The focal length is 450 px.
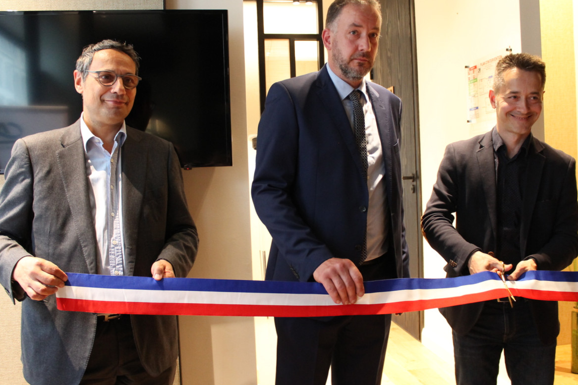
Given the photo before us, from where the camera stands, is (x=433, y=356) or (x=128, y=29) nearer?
(x=128, y=29)

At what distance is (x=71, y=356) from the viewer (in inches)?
57.1

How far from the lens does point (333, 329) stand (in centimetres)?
148

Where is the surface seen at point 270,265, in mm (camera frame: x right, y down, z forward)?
(-66, 261, 1611)

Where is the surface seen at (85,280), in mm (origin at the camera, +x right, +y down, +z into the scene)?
(-647, 279, 1451)

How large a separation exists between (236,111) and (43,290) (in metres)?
1.22

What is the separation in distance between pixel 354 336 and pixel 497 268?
57 cm

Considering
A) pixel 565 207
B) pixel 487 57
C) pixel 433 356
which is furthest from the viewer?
pixel 433 356

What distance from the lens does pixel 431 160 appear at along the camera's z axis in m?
3.82

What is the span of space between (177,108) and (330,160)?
2.97 ft

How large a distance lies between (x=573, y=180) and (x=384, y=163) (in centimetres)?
83

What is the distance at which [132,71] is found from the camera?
1655mm

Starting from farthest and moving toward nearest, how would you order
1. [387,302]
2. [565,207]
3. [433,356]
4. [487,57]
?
[433,356] → [487,57] → [565,207] → [387,302]

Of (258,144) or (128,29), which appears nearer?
(258,144)

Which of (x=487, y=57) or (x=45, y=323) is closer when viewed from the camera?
(x=45, y=323)

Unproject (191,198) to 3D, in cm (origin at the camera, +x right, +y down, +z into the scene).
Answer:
(-48, 3, 223)

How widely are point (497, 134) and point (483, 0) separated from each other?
65.1 inches

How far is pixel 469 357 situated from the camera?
1.75 m

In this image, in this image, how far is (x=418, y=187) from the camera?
408 centimetres

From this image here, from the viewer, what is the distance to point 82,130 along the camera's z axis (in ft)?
5.22

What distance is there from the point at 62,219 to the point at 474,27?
2.91 metres

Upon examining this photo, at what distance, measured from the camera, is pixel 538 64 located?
5.62 feet

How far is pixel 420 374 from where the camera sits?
3.41 metres
